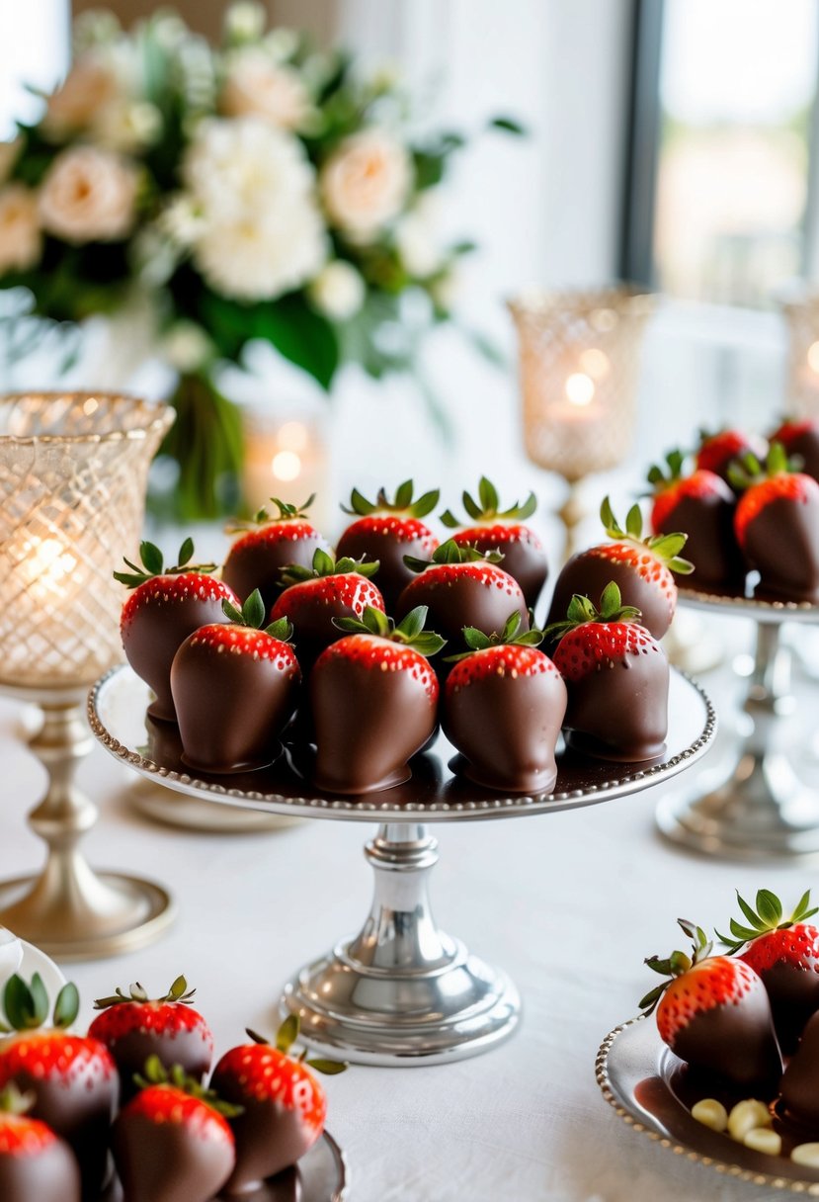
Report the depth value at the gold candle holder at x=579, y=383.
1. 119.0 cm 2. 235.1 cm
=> 1. 119.0 cm
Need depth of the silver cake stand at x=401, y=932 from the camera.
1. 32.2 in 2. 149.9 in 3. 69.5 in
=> 1. 32.2 in
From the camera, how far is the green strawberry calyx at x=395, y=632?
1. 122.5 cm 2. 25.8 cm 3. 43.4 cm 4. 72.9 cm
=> 4. 72.9 cm
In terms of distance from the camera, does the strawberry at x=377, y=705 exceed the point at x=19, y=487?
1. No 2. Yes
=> 1. No
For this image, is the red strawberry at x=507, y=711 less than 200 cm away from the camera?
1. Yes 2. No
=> 1. Yes
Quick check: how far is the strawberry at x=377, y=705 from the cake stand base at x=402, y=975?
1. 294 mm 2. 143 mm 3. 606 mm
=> 2. 143 mm
